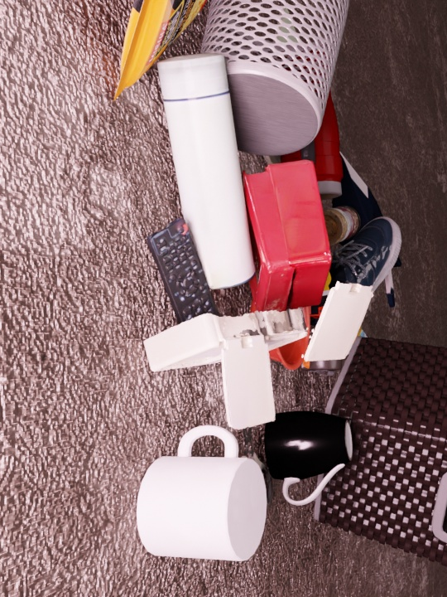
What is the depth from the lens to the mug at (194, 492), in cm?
71.4
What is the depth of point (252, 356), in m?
0.65
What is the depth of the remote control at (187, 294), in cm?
76.6
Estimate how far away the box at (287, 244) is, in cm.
84.7
